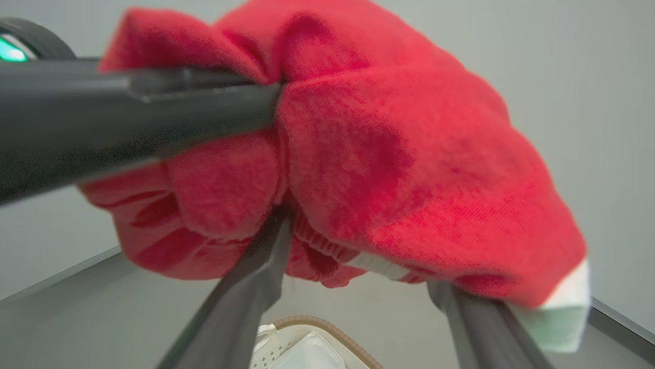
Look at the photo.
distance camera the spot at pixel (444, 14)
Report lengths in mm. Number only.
537
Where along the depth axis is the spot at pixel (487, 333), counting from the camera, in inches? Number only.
2.5
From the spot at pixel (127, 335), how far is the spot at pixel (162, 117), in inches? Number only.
25.0
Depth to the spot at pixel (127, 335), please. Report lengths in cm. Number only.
53.9
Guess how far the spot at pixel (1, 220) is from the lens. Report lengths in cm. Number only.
44.9
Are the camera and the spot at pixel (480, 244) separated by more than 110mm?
No.
